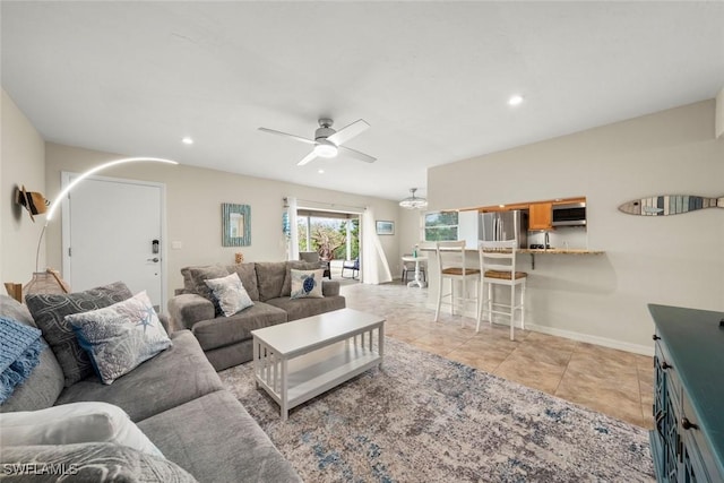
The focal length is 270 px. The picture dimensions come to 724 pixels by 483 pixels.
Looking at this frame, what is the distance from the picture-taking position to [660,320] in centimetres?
118

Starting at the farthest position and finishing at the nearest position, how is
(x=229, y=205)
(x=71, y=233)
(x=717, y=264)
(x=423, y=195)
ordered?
(x=423, y=195) > (x=229, y=205) > (x=71, y=233) > (x=717, y=264)

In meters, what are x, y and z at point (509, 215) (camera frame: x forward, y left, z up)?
(3.68, -2.03, 0.36)

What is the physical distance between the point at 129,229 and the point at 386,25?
4.09 m

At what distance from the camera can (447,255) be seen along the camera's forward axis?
4363 mm

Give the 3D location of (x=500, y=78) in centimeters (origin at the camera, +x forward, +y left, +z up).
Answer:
(202, -105, 123)

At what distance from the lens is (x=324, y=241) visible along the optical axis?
27.2ft

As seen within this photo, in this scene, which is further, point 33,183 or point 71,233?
point 71,233

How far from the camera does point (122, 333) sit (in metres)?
1.47

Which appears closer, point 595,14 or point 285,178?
point 595,14

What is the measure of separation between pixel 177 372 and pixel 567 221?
3.97 m

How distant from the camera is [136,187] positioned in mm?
3717

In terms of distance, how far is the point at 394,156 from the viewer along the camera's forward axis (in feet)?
12.7

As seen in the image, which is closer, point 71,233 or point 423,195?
point 71,233

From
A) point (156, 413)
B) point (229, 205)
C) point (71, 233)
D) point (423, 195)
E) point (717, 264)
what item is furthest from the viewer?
point (423, 195)

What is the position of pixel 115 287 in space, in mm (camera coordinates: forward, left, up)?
(1812, 1664, -314)

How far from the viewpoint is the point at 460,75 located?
1.98 metres

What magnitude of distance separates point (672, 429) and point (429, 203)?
3.75 meters

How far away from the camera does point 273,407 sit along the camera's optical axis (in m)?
1.83

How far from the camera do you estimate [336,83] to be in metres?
2.05

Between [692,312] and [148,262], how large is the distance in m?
5.27

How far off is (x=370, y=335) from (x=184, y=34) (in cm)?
247

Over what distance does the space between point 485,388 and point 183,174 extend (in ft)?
15.6
